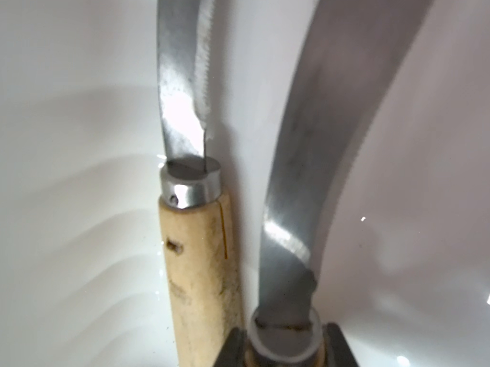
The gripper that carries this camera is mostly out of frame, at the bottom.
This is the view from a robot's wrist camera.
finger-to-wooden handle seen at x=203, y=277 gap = 3 cm
